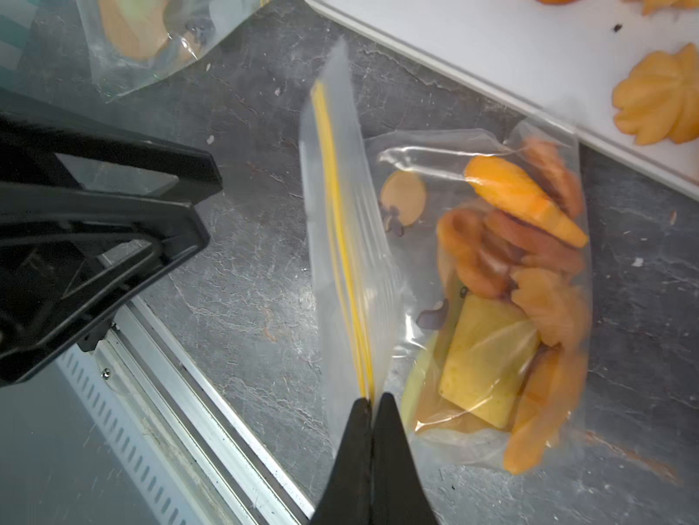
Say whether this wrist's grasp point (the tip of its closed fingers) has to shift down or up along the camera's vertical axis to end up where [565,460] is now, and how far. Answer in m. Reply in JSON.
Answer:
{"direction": "down", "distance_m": 0.051}

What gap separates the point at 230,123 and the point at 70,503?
0.385m

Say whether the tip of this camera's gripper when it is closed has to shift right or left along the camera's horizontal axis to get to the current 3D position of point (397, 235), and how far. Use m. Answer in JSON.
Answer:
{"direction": "right", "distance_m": 0.023}

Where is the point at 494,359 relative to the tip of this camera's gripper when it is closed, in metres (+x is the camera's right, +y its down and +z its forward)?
(0.062, -0.005, 0.040)

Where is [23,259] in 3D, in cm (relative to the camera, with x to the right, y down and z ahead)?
(-10.1, -0.1, 9.9)

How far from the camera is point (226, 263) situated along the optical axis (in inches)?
9.70

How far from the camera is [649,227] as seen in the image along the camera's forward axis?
138mm

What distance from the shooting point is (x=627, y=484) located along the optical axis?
0.142 meters

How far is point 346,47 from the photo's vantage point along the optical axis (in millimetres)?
205

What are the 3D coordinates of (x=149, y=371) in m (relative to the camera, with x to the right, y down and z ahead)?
(-0.181, 0.092, 0.284)

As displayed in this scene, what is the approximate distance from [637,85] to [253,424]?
1.008ft

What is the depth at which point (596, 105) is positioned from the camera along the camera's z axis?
14.4 cm

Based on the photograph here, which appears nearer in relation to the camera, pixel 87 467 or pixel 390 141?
pixel 390 141

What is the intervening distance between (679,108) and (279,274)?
240 mm

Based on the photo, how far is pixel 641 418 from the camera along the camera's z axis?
0.140 metres

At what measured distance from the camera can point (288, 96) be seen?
22.5cm

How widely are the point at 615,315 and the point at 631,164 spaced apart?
0.237 feet

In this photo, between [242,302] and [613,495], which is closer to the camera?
[613,495]

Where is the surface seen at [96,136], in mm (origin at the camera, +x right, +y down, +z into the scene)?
(-88, -41, 108)

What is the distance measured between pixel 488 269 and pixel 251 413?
20.1 cm

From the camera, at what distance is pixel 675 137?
12.9 cm

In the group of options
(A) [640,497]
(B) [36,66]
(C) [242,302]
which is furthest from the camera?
(B) [36,66]

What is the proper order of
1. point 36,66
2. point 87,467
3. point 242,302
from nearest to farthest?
point 242,302, point 87,467, point 36,66

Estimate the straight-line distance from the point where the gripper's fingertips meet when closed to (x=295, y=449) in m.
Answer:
0.151

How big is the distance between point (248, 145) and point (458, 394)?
22.2 centimetres

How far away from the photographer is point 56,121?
0.107 meters

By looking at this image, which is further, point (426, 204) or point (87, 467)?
point (87, 467)
